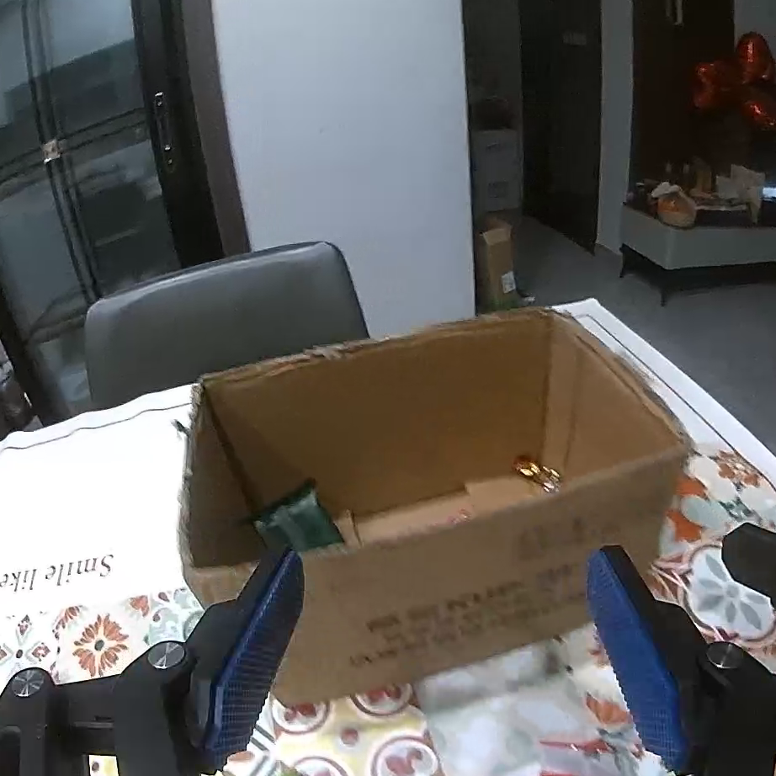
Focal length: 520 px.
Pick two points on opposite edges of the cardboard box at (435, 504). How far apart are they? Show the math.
Actual size ≈ 19.5 cm
Endpoints: (397, 338), (471, 661)
Apparent size = √((471 - 397)² + (661 - 338)²) = 331 px
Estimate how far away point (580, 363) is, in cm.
31.2
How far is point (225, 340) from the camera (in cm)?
59.0
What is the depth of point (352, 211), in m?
1.22
